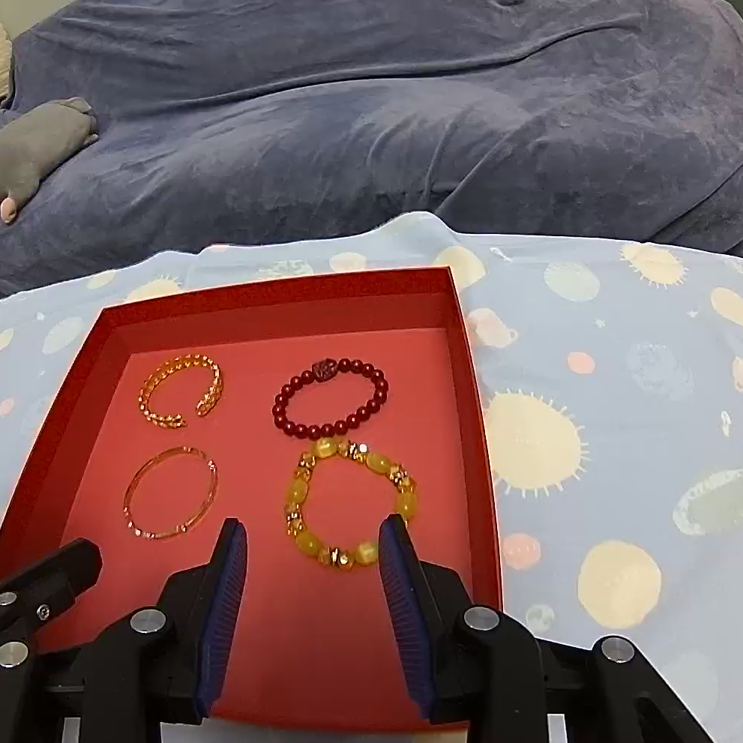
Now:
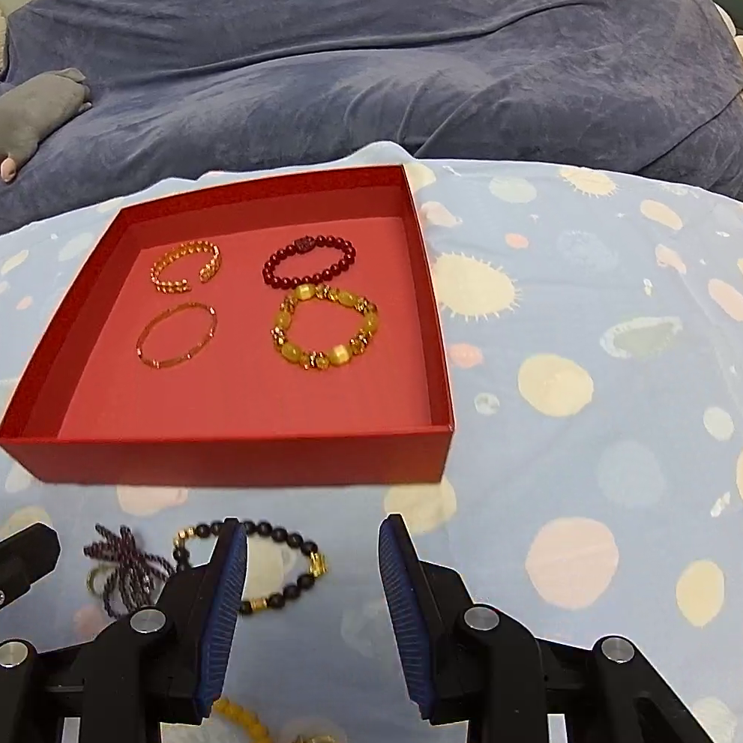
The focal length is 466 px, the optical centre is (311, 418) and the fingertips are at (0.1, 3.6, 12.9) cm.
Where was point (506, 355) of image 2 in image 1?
[568, 547]
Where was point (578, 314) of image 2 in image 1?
[651, 475]
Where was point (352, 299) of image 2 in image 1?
[384, 465]
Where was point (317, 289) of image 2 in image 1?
[341, 445]
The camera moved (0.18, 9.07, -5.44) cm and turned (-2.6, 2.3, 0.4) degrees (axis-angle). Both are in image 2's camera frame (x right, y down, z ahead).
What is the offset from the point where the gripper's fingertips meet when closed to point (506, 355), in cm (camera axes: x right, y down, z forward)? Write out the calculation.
In image 1: (568, 547)
Lens distortion: too large to triangulate
Depth ≈ 25.8 cm
Right of the camera ≈ 11.6 cm
Down from the camera ≈ -3.7 cm
From the fingertips = (right, down, depth) − fingertips = (11.6, -3.7, 25.8) − (0.1, 3.6, 12.9) = (11.5, -7.3, 12.9) cm
Would closing now pinch that exact spot? no
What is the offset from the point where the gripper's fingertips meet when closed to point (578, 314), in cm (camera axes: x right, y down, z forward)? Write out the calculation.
In image 1: (651, 475)
Lens distortion: too large to triangulate
Depth ≈ 26.8 cm
Right of the camera ≈ 17.8 cm
Down from the camera ≈ -6.9 cm
From the fingertips = (right, down, depth) − fingertips = (17.8, -6.9, 26.8) − (0.1, 3.6, 12.9) = (17.7, -10.5, 13.9) cm
Would closing now pinch that exact spot? no
